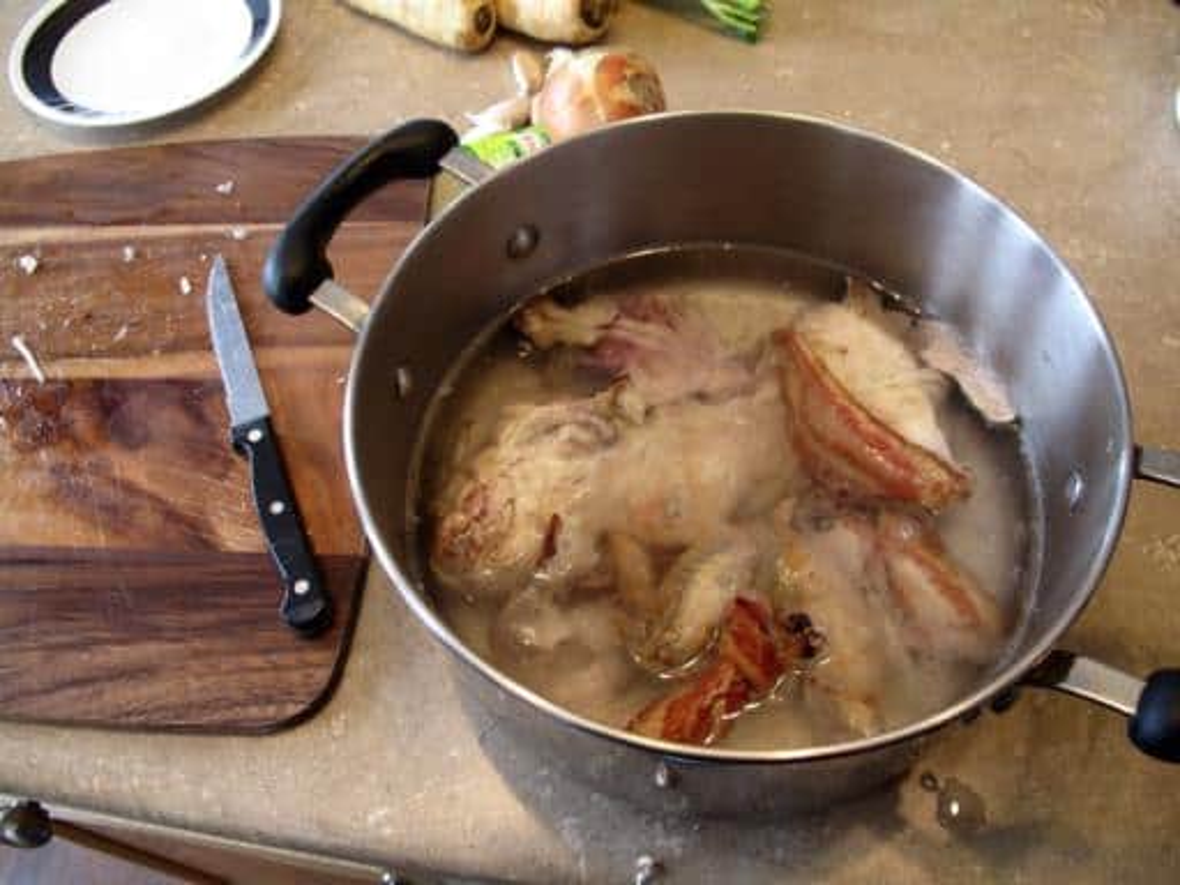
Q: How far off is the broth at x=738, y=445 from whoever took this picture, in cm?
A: I'd say 71.2 cm.
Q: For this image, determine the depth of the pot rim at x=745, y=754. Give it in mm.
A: I'd say 539 mm.
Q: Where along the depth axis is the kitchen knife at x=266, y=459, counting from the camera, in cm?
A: About 72.9 cm from the camera.
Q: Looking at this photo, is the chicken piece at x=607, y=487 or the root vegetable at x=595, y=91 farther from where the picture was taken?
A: The farther one is the root vegetable.
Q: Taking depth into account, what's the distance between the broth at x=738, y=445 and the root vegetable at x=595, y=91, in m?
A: They're about 0.224 m apart.
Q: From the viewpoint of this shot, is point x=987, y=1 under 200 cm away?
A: Yes
